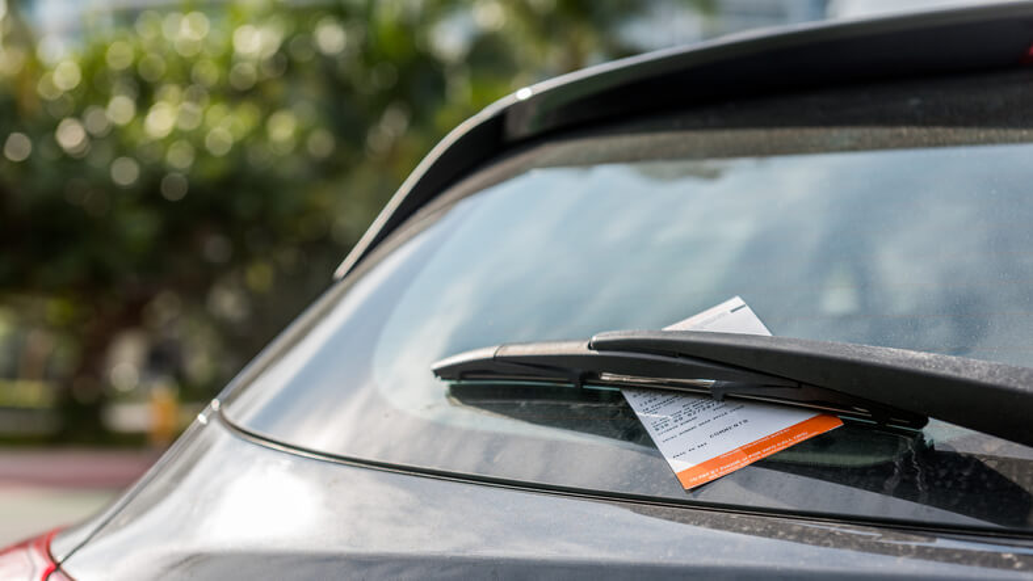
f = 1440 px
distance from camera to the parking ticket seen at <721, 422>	82.2 cm
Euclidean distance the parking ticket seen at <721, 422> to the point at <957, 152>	26.6 cm
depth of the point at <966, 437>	77.0 cm
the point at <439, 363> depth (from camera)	94.2 cm
